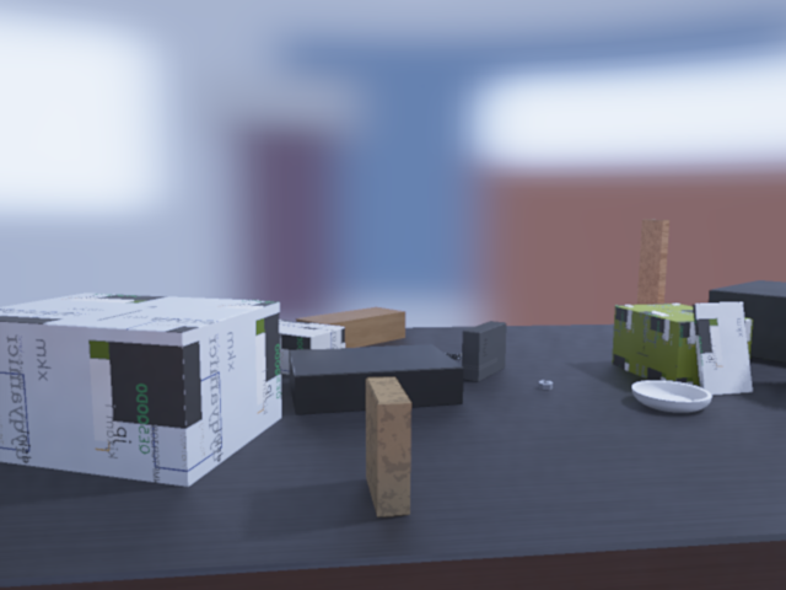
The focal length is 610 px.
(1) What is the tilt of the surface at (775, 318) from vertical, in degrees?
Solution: 0°
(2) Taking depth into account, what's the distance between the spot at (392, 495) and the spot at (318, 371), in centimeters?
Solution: 16cm
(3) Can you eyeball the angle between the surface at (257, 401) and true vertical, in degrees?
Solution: 0°
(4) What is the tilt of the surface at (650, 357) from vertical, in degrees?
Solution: 0°
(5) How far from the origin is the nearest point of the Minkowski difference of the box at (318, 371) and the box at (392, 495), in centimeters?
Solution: 11cm
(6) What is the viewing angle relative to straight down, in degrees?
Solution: 82°
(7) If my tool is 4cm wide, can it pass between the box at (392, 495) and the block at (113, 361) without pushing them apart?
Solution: yes
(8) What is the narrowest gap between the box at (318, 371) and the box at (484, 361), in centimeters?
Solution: 2cm
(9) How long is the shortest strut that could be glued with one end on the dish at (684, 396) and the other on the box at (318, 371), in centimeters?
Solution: 13cm
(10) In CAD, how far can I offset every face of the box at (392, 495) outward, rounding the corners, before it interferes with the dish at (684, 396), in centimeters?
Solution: 21cm
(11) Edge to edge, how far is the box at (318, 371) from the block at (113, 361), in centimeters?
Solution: 1cm
